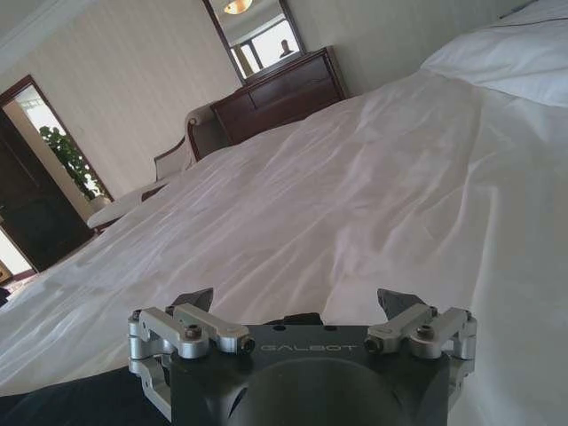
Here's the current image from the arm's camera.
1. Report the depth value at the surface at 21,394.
Approx. 0.441m.
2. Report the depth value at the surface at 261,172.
Approx. 0.929m.
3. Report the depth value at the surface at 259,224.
Approx. 0.597m.
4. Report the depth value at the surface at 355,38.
Approx. 3.091m.
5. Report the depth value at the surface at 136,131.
Approx. 4.012m.
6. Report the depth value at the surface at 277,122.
Approx. 3.110m.
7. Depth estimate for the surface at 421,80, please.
Approx. 1.104m.
